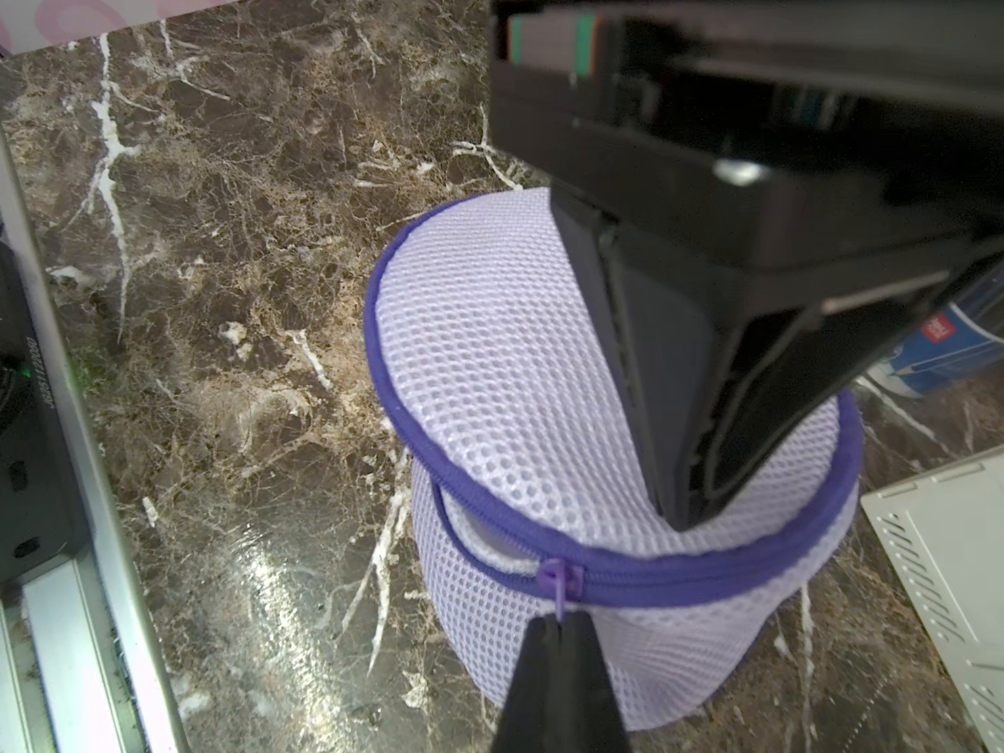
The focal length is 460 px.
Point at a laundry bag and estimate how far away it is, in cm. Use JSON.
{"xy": [493, 381], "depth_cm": 11.9}
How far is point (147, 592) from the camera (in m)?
0.218
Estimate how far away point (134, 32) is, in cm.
35.9
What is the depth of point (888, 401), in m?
0.297
